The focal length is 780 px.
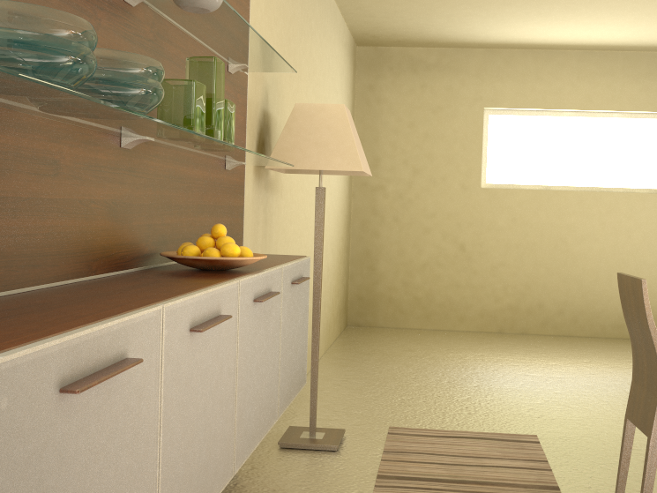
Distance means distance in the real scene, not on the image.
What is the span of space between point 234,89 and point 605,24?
185 inches

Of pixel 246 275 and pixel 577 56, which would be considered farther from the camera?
pixel 577 56

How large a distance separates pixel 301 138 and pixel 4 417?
3.01m

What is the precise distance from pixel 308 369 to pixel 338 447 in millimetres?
1913

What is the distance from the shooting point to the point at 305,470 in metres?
3.74

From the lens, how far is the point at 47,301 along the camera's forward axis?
5.30ft

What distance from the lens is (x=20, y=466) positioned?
3.61 ft

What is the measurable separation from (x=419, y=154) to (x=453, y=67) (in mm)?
984

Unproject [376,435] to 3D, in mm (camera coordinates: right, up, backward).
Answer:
(266, -1050, -4351)

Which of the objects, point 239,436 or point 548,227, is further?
point 548,227

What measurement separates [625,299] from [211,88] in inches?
76.6

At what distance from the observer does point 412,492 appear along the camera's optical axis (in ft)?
11.4

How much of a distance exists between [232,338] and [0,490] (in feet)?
3.77

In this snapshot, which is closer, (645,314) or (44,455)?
(44,455)

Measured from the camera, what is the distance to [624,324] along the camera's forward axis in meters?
8.03

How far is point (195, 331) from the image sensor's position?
5.93ft

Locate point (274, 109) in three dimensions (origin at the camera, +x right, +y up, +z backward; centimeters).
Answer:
(-30, 77, -440)

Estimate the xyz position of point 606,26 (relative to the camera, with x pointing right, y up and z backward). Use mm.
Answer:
(2512, 1995, -6926)

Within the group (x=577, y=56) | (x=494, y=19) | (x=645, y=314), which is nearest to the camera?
(x=645, y=314)

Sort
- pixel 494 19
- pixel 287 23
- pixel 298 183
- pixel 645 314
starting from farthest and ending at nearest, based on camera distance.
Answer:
pixel 494 19 > pixel 298 183 > pixel 287 23 > pixel 645 314

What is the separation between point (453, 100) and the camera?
8183 millimetres

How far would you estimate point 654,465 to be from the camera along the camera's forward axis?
3.00 m

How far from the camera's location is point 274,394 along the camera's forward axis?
2.80 meters
